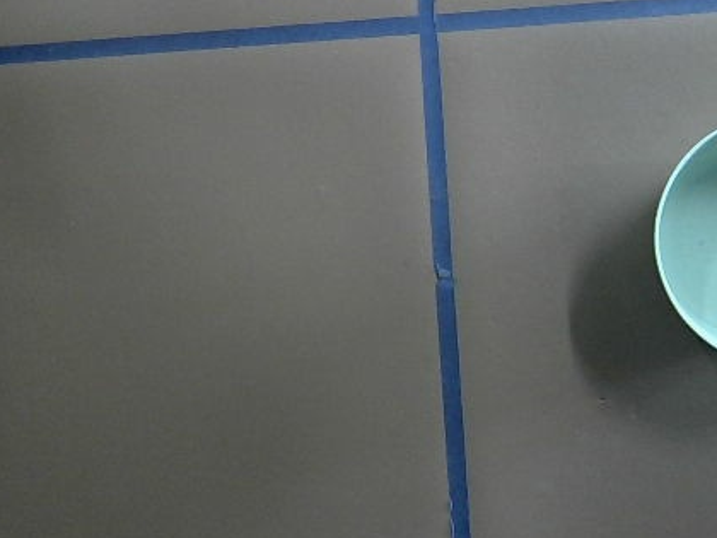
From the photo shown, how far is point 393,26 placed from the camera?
42.0cm

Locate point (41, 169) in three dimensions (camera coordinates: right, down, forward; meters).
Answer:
(-0.170, -0.054, 0.439)

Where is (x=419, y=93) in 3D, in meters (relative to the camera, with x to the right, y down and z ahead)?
(0.032, -0.094, 0.419)

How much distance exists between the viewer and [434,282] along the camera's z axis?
0.42 meters

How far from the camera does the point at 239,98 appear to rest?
0.43 m

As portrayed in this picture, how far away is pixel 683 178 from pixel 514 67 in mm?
106

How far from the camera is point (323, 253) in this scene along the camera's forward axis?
0.42 meters

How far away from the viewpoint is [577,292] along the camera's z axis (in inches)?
16.22

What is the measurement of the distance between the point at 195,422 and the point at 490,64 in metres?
0.25

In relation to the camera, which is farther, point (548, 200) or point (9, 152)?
point (9, 152)

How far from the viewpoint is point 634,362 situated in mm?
409

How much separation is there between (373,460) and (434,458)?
32mm

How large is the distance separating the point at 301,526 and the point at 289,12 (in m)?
0.27

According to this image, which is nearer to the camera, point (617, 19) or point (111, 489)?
point (617, 19)

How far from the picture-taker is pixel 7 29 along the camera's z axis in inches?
17.35

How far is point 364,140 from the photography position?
42.2 cm

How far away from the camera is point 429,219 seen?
0.42 m

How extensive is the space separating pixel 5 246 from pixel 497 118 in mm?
272

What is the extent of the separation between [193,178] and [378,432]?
0.17 meters

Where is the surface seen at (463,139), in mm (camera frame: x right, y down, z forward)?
(56, -69, 417)

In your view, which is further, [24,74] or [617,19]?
[24,74]
